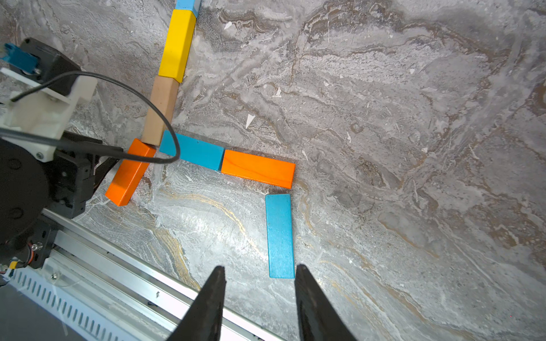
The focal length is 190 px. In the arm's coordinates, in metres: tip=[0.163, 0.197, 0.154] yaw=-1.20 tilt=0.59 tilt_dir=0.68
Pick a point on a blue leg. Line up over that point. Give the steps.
Blue leg: at (279, 236)
Where the gripper would land: (285, 226)
Offset right in the image: about -0.008 m
Offset up in the image: about -0.011 m
Image right, in the arm's axes = (cos(yaw), sin(yaw)) = (cos(-1.20), sin(-1.20)) = (0.362, -0.932)
Image up, in the arm's axes = (-sin(yaw), cos(yaw)) = (0.932, 0.362)
Move = offset right * image right + offset up * image up = -0.008 * (0.362, -0.932) + (-0.011) * (0.932, 0.362) = (-0.013, 0.003) m
Target = tip + move = (0.163, 0.197) + (-0.013, 0.003) = (0.150, 0.200) m
Distance to move = sqrt((-0.013)^2 + 0.003^2) = 0.013 m
Lined up already (within 0.02 m)? 0.013 < 0.02, so yes
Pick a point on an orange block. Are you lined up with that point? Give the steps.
Orange block: at (129, 173)
Where the gripper would land: (285, 226)
Offset right in the image: about -0.217 m
Offset up in the image: about 0.060 m
Image right, in the arm's axes = (cos(yaw), sin(yaw)) = (cos(-1.20), sin(-1.20)) = (0.362, -0.932)
Image up, in the arm's axes = (-sin(yaw), cos(yaw)) = (0.932, 0.362)
Move = offset right * image right + offset up * image up = -0.217 * (0.362, -0.932) + 0.060 * (0.932, 0.362) = (-0.023, 0.224) m
Target = tip + move = (0.163, 0.197) + (-0.023, 0.224) = (0.140, 0.421) m
Distance to move = sqrt((-0.023)^2 + 0.224^2) = 0.225 m
Lined up (within 0.02 m)? 0.225 >= 0.02, so no
